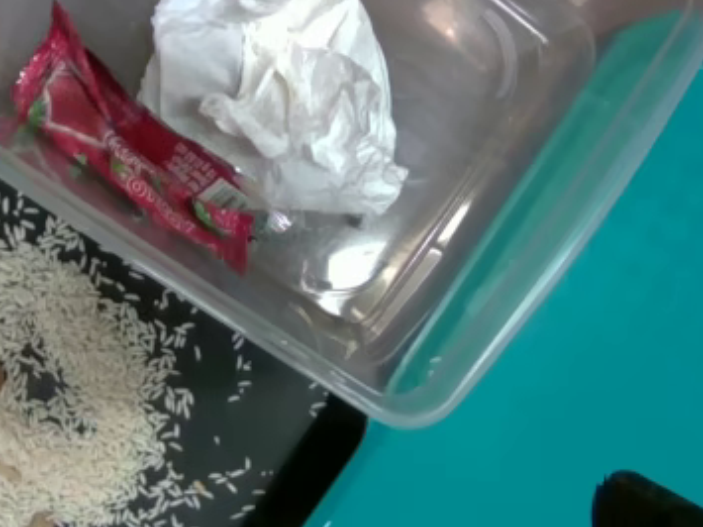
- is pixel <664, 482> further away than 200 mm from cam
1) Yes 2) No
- 1
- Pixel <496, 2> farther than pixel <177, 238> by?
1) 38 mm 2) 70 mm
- 2
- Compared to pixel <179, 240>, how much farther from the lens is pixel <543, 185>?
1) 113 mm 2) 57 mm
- 2
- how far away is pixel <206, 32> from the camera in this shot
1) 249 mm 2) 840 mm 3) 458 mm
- 1
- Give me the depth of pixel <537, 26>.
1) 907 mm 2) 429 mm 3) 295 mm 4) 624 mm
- 3
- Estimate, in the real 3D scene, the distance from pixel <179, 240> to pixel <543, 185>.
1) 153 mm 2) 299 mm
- 1
